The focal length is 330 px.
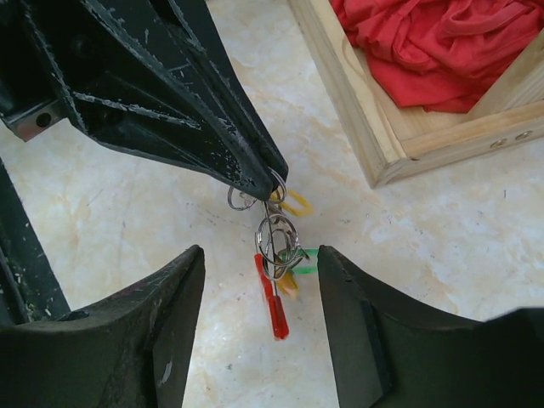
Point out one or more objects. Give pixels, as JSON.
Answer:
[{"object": "thin grey wire keyring", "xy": [275, 231]}]

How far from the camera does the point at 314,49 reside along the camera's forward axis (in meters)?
0.331

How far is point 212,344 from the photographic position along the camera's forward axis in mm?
259

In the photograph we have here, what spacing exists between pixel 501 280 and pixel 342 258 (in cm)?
21.9

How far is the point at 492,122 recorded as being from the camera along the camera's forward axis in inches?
10.03

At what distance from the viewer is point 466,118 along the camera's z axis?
28.7 centimetres

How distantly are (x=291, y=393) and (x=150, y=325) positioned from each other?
20.5 cm

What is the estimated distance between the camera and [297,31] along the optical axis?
0.361m

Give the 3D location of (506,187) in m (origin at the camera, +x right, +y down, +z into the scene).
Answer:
(0.208, -0.017, 0.292)

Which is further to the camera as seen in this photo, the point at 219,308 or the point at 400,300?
the point at 219,308

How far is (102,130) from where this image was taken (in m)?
0.136

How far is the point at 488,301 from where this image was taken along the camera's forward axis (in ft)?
0.857

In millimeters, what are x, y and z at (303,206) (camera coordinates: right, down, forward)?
(28, -1, 294)

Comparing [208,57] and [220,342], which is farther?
[220,342]

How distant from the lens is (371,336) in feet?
0.252

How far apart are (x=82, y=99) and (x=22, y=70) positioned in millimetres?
24

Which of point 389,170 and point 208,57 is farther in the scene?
point 389,170

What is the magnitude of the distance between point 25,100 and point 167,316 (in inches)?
4.00
